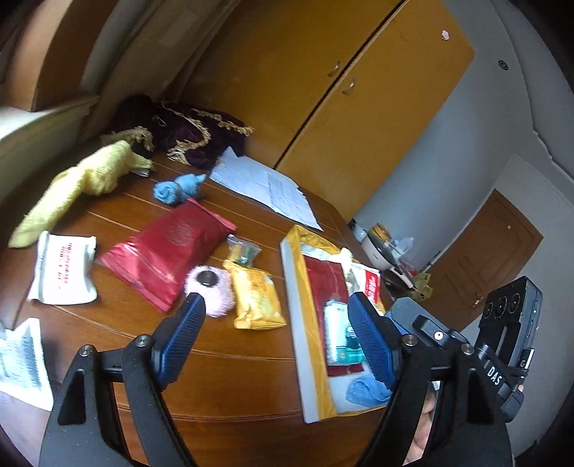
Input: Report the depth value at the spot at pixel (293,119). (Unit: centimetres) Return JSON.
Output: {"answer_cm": 63.5}
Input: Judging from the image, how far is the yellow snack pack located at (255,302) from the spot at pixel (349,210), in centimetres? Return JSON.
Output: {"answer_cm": 78.7}
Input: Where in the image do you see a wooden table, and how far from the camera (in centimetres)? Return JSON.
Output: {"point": [230, 366], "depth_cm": 17.5}
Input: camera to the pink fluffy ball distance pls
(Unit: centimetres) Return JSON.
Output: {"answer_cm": 20.2}
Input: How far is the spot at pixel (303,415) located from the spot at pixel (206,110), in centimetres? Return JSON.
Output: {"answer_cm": 65.8}
